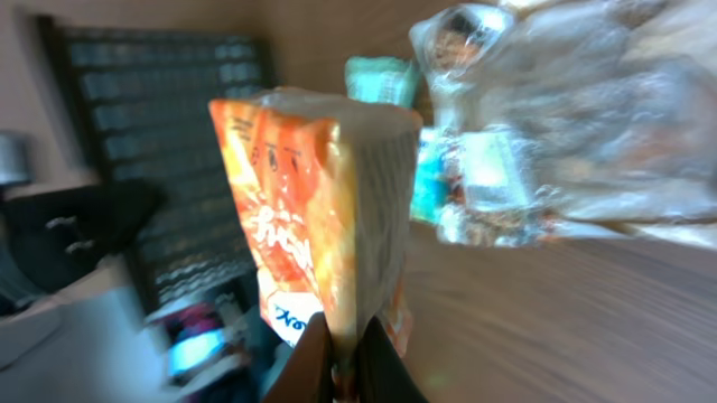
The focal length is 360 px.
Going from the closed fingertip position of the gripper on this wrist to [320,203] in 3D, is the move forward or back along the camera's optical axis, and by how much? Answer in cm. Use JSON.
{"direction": "back", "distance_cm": 2.3}

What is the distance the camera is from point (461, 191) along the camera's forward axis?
0.772ft

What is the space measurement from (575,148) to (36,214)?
336mm

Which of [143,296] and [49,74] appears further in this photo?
[143,296]

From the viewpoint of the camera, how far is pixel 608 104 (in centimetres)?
16.7

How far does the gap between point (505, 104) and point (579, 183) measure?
56mm

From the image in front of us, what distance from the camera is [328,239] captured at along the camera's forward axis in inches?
2.85

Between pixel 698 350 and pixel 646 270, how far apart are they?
41 millimetres

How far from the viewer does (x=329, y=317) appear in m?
0.077

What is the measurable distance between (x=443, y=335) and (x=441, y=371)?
48 millimetres

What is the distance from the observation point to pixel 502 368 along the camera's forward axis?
29.6 cm

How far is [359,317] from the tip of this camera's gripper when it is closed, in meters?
0.021

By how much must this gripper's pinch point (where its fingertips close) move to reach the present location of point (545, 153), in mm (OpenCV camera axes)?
(99, -59, 94)

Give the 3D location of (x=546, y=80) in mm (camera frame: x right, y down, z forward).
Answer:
(97, -61, 183)

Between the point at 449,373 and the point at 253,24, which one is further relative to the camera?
the point at 253,24

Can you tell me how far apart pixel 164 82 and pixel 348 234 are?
18.86 inches

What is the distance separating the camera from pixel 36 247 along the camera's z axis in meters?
0.249

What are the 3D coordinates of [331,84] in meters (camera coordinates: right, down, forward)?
(-0.028, -0.136, 0.426)

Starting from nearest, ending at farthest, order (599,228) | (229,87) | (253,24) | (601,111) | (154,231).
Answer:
(601,111) < (599,228) < (154,231) < (229,87) < (253,24)

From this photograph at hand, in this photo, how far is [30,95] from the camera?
0.637m

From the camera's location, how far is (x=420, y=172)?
0.266m

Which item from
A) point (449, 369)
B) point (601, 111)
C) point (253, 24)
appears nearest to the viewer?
point (601, 111)

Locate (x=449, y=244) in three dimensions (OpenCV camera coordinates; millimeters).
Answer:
(82, 39, 315)

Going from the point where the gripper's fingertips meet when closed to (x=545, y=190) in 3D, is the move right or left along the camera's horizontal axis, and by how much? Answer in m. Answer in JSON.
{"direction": "right", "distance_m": 0.104}

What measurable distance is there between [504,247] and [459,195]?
5.9 cm

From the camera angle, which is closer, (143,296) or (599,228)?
(599,228)

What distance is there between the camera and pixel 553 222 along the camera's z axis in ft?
0.659
